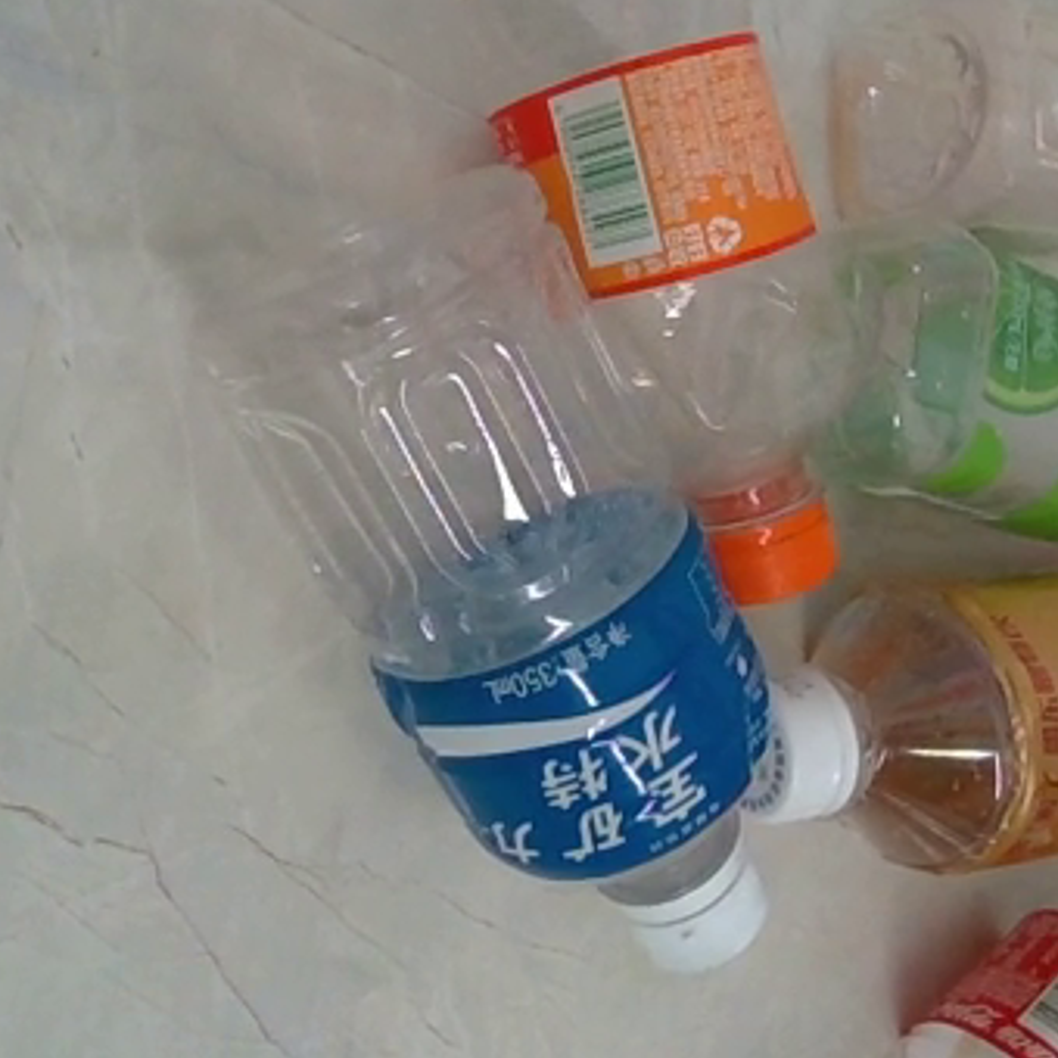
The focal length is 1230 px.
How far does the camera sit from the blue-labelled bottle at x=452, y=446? Estimated at 0.192 m.
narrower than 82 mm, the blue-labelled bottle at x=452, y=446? yes
